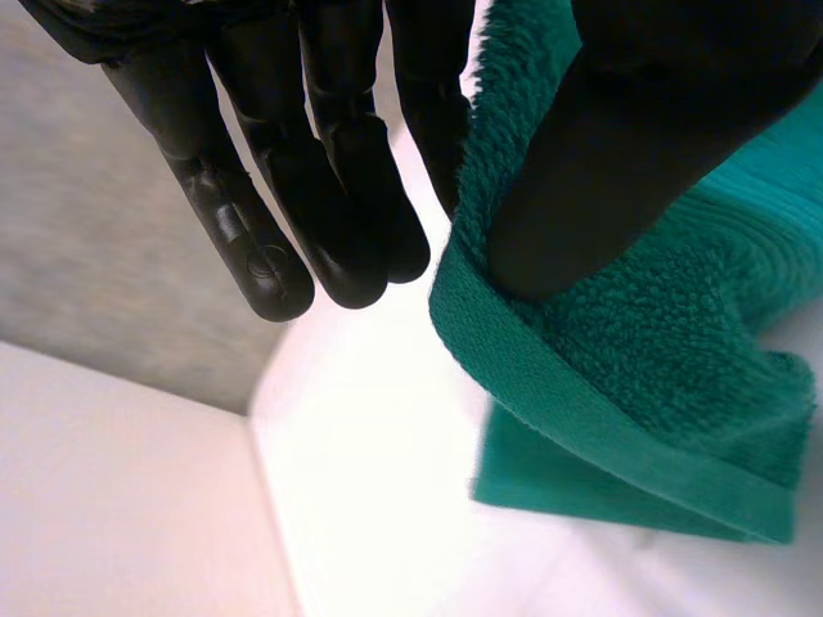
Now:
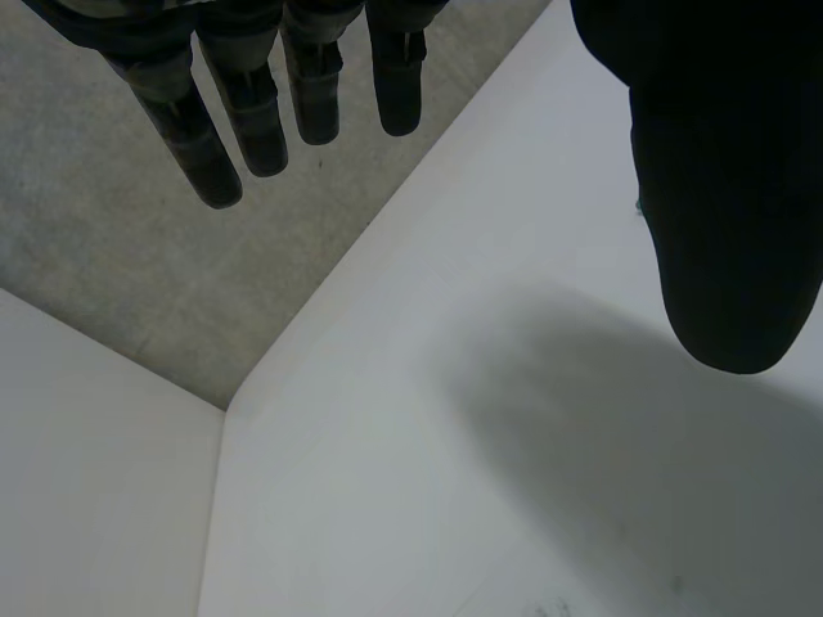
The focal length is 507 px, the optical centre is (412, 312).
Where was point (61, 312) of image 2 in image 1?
[68, 354]
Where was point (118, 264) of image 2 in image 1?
[117, 296]
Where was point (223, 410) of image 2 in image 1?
[244, 415]
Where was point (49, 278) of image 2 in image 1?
[50, 323]
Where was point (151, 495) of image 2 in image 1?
[218, 507]
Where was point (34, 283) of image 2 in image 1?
[35, 331]
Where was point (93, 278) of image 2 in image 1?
[94, 315]
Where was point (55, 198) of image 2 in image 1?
[42, 243]
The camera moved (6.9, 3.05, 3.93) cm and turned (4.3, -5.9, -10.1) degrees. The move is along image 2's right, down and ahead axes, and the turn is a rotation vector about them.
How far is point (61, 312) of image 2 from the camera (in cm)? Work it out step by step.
In image 1: (68, 354)
Lens distortion: small
Corrected for the turn = (68, 354) rotated by (-4.3, 5.9, 10.1) degrees = (133, 335)
Disparity in x = 133 - 61 = 72 px
Pixels from centre = 133 - 412 = -279 px
Depth = (focal length · move right - pixels from centre · move ahead) / disparity = (507 · 6.9 - (-279) · 3.93) / 72 = (3498.3 - (-1096.47)) / 72 = 4594.77 / 72 = 63.8 cm
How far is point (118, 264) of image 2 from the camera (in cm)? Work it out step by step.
In image 1: (117, 296)
Lens distortion: small
Corrected for the turn = (117, 296) rotated by (-4.3, 5.9, 10.1) degrees = (187, 289)
Disparity in x = 187 - 118 = 69 px
Pixels from centre = 187 - 412 = -225 px
Depth = (focal length · move right - pixels from centre · move ahead) / disparity = (507 · 6.9 - (-225) · 3.93) / 69 = (3498.3 - (-884.25)) / 69 = 4382.55 / 69 = 63.5 cm
